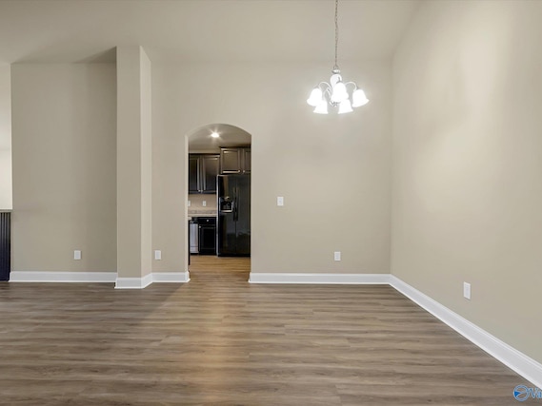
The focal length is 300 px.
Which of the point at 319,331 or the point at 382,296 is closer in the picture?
the point at 319,331

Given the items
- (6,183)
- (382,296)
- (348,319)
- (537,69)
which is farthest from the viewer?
(6,183)

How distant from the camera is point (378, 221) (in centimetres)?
417

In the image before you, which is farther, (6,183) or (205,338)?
(6,183)

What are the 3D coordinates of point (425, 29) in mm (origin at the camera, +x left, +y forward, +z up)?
(-1635, 3240, 1838)

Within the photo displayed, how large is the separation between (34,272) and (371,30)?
546 cm

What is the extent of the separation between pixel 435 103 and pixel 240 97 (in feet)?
7.91

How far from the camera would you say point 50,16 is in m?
3.44

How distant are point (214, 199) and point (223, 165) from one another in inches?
47.1

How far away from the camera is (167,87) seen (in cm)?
418

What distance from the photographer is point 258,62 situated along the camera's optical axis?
4155mm

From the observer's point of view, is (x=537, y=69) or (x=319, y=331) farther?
(x=319, y=331)

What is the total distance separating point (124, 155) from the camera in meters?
3.86

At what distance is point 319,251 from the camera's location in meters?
4.18

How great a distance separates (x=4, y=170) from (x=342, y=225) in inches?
350

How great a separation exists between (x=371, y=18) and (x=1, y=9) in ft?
13.7

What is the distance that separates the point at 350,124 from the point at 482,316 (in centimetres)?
272

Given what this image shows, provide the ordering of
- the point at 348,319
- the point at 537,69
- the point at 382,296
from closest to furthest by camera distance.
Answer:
the point at 537,69 → the point at 348,319 → the point at 382,296

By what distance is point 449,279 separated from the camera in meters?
2.77

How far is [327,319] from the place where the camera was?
2.83 m

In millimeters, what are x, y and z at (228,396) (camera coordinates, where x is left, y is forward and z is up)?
(237, 1663, -1069)

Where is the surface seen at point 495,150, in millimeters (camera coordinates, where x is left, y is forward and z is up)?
(-1607, 2192, 374)

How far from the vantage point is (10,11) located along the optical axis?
336 cm
